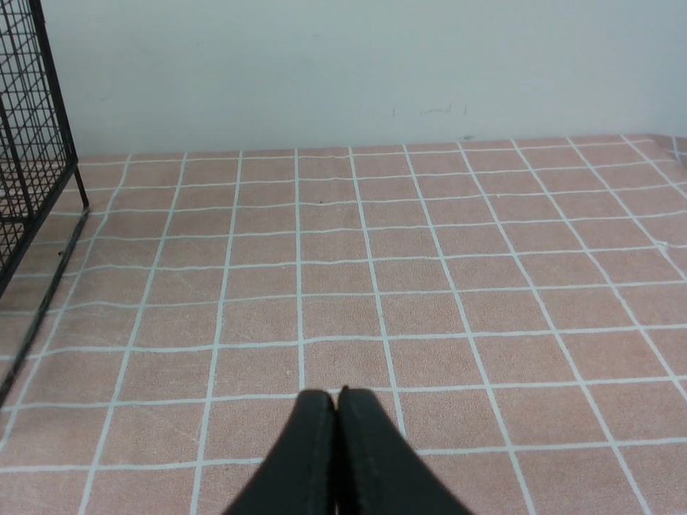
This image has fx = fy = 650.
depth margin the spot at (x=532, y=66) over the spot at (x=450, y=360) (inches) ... 9.7
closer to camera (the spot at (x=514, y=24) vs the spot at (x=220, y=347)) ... spot at (x=220, y=347)
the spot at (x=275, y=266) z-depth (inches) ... 20.4
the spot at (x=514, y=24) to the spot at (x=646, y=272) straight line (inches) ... 11.1
